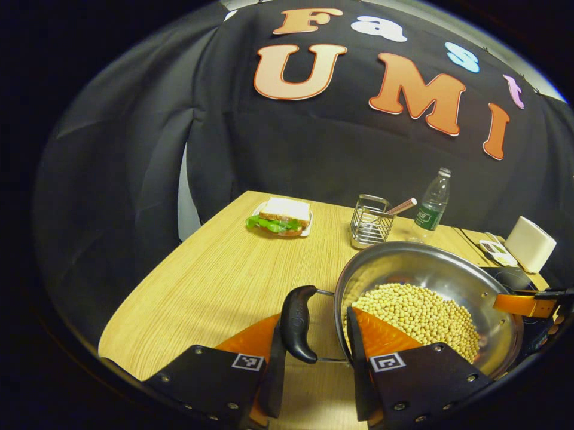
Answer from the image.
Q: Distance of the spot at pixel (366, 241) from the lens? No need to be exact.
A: 377 mm
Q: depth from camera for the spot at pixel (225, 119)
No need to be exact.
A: 624 mm
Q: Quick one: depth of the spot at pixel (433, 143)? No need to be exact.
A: 479 mm
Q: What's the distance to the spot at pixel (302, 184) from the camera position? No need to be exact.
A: 689 mm
